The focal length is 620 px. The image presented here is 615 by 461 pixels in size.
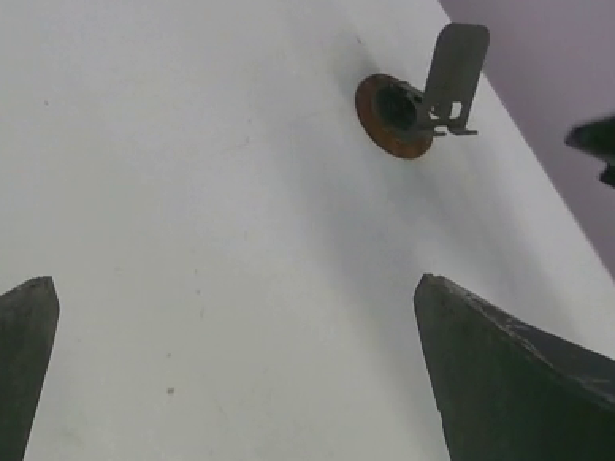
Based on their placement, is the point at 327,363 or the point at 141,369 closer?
the point at 141,369

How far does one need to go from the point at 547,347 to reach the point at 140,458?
32.7cm

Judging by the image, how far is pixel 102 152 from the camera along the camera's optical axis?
1.414ft

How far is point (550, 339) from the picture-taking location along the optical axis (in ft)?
0.35

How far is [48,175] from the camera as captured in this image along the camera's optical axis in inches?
15.83

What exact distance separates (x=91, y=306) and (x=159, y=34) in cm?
24.1

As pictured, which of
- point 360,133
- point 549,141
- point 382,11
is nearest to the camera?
point 360,133

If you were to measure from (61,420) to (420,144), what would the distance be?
41.7 centimetres

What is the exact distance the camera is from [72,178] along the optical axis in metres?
0.41

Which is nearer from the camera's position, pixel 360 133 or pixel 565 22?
pixel 360 133

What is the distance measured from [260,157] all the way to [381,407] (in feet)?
0.72

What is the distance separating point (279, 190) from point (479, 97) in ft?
1.08

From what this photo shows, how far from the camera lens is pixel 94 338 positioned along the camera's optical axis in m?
0.38

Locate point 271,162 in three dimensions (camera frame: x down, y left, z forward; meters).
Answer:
(-0.057, 0.031, 0.517)

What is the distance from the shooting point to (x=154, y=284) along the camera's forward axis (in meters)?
0.42

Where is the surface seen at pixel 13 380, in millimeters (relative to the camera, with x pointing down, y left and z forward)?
(29, 57, 116)

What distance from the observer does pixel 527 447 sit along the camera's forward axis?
97 millimetres

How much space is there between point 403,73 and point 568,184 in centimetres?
28.5

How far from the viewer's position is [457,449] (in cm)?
12.7

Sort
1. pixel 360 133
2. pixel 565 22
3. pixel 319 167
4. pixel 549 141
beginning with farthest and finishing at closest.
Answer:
pixel 549 141 > pixel 565 22 > pixel 360 133 > pixel 319 167

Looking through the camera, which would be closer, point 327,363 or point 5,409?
point 5,409

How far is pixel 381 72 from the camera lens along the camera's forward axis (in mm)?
644

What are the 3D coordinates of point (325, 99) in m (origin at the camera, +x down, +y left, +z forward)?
(-0.124, -0.016, 0.582)
